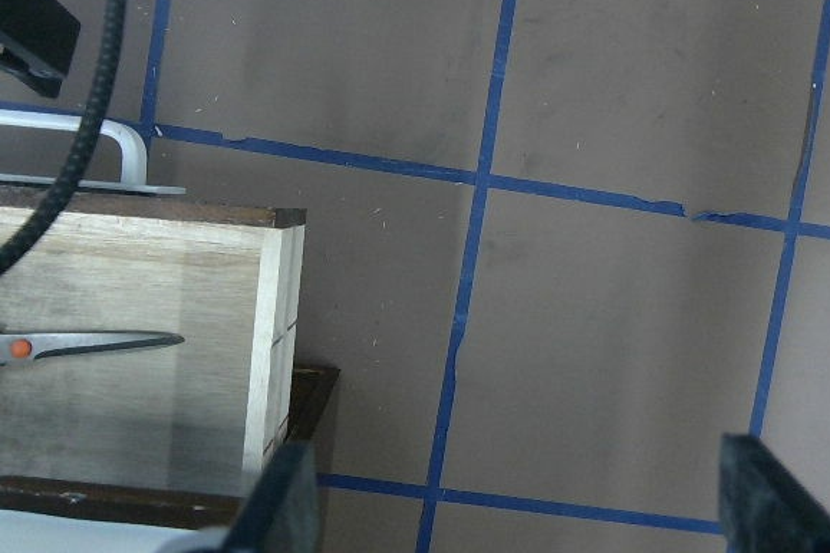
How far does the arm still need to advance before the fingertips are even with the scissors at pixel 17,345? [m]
I'd say 0.194m.
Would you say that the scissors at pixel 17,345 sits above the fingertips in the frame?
Yes.
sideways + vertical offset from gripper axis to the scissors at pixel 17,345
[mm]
The gripper should go 255mm left and 36mm down.
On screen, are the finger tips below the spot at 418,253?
Yes.
